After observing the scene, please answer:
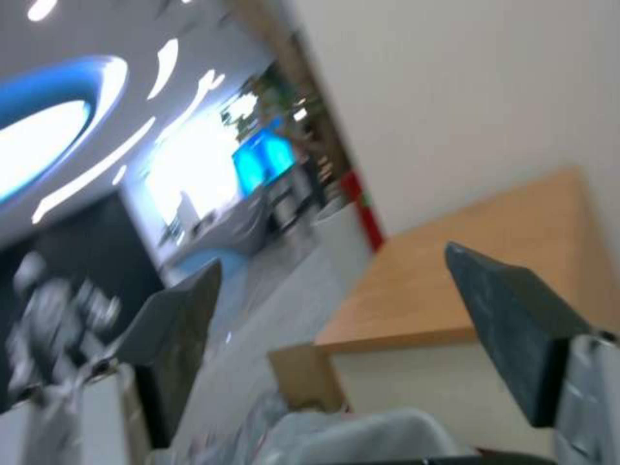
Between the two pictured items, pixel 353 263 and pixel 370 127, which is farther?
pixel 353 263

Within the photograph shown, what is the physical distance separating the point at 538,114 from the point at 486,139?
3.55 inches

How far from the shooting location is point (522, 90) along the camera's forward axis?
57.1cm

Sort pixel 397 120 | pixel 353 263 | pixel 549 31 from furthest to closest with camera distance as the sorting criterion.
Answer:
pixel 353 263, pixel 397 120, pixel 549 31

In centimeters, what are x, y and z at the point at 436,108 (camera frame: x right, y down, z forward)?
(26.8, -19.9, 66.3)

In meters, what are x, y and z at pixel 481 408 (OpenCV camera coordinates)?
(0.241, 0.186, 0.439)

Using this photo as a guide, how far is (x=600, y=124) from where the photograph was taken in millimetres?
530

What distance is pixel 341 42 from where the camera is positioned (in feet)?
2.383

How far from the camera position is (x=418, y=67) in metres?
0.655

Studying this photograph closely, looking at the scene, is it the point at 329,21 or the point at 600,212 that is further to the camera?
the point at 329,21

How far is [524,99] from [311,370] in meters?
0.947

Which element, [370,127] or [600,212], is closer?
[600,212]

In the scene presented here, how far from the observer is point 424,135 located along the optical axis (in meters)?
0.698

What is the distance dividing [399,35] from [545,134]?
0.313 meters

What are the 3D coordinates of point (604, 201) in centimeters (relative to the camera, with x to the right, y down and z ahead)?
(53.5, -4.4, 56.5)

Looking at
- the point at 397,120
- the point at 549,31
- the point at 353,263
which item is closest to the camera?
the point at 549,31

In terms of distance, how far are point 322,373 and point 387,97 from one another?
2.638 feet

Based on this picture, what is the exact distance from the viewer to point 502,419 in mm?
427

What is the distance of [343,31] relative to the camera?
71.5cm

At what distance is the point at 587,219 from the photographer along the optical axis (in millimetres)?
533

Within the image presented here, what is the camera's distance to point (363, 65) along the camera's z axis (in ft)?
2.355

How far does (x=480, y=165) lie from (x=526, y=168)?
83mm

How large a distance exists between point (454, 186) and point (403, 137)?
5.56 inches
